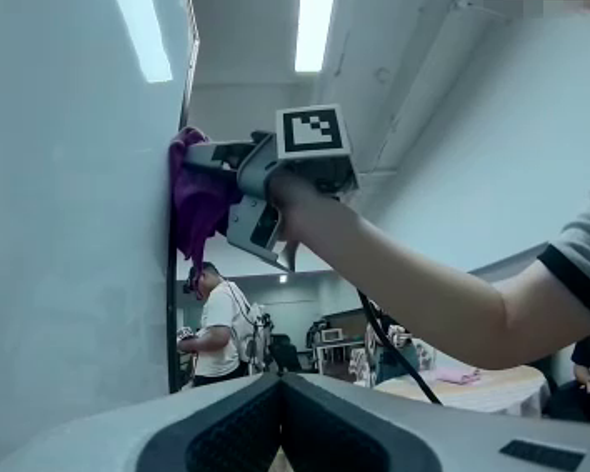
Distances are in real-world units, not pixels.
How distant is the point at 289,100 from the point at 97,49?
2738mm

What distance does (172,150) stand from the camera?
269 millimetres

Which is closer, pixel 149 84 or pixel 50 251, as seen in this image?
pixel 50 251

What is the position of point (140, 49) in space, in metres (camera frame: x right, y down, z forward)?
(-0.139, -0.176, 0.180)

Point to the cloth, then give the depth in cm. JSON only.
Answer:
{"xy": [190, 199], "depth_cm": 25.9}

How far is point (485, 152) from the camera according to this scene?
185.4 centimetres

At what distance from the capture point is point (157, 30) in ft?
0.692

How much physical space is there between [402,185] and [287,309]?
2.924 metres

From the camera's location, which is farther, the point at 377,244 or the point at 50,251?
the point at 377,244

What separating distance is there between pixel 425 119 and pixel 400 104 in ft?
1.361

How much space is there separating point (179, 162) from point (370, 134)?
3139 millimetres

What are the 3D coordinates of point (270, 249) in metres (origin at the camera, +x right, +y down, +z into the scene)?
(-0.022, 0.012, 0.223)

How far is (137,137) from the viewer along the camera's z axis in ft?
0.612

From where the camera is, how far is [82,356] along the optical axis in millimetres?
99

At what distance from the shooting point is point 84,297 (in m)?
0.110

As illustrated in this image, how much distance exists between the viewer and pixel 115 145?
0.498 feet

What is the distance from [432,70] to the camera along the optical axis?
6.370ft

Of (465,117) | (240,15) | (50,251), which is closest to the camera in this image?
(50,251)
